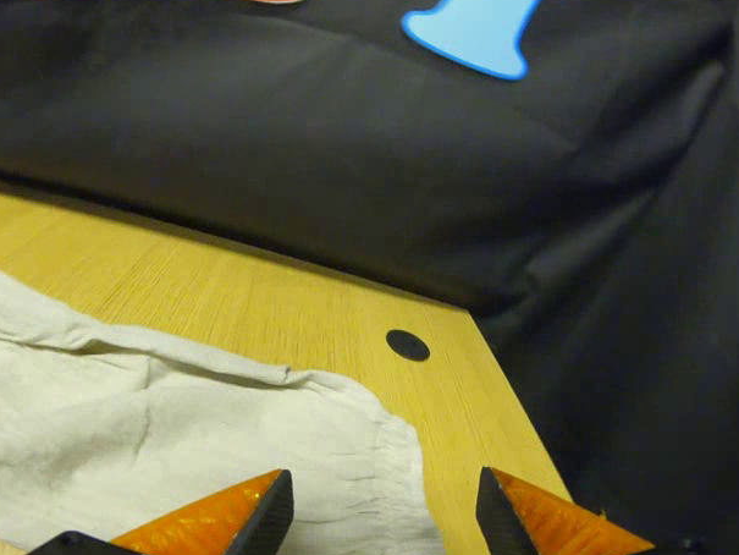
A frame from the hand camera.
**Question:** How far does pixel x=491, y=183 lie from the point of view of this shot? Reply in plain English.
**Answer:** Along the camera's viewing axis, pixel x=491, y=183 is 478 millimeters out.

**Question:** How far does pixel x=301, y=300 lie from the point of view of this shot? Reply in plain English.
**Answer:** Along the camera's viewing axis, pixel x=301, y=300 is 446 millimeters out.

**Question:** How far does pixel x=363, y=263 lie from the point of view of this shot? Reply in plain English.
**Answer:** Along the camera's viewing axis, pixel x=363, y=263 is 535 millimeters out.

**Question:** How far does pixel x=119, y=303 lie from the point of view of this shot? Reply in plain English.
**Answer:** Along the camera's viewing axis, pixel x=119, y=303 is 302 millimeters out.

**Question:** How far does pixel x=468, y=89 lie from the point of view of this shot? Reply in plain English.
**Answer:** Along the camera's viewing axis, pixel x=468, y=89 is 390 millimeters out.

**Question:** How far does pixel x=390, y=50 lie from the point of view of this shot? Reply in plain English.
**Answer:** Along the camera's viewing axis, pixel x=390, y=50 is 352 millimeters out.

